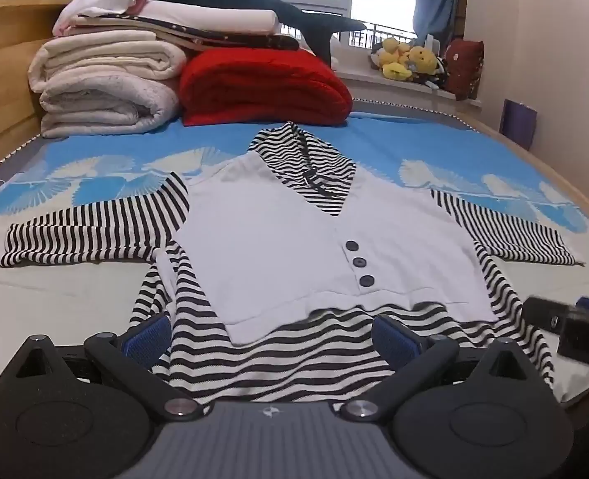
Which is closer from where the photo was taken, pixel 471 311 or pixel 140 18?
pixel 471 311

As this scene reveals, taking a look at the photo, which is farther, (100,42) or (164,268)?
(100,42)

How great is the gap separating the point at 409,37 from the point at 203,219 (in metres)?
2.36

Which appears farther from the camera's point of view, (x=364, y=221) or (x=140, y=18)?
(x=140, y=18)

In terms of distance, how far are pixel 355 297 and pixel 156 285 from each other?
254 millimetres

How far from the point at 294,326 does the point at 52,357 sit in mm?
281

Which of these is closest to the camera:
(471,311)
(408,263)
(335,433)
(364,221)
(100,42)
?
(335,433)

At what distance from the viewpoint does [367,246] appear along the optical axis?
478 mm

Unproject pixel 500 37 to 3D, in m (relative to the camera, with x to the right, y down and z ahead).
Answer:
(1.258, -1.203, 1.234)

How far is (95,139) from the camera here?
31.97 inches

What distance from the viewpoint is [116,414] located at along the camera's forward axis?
0.05m

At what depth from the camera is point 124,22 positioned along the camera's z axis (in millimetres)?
738

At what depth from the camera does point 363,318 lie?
34.4 cm

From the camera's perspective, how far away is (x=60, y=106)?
777mm

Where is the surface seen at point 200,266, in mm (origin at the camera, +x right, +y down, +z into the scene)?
(-128, 36, 406)

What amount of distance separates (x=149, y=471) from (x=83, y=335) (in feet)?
1.06

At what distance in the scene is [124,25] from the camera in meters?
0.76

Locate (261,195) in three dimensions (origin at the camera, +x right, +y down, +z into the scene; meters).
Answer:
(-0.061, -0.082, 0.565)

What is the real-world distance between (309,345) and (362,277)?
14.5cm

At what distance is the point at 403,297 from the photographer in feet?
1.26

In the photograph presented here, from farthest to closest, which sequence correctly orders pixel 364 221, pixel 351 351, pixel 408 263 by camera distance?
pixel 364 221 > pixel 408 263 > pixel 351 351

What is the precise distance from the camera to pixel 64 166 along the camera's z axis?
67.3 cm

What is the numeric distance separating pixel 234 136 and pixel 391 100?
1139mm
